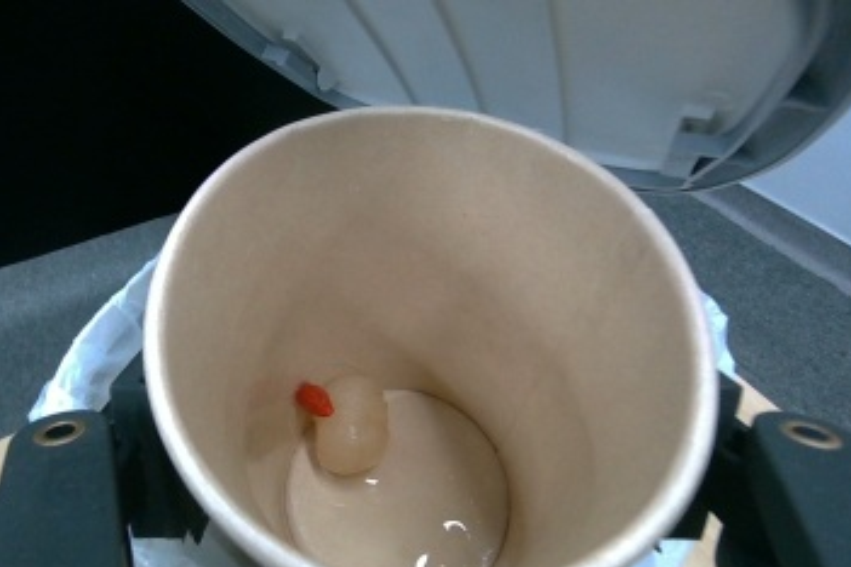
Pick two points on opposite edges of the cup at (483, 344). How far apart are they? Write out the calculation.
Actual size ≈ 7.5 cm
Edge pixels: (146, 344), (709, 344)
Apparent size = 709 - 146 = 563 px
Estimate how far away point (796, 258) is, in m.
1.324
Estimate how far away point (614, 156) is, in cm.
18.4
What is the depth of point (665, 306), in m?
0.077
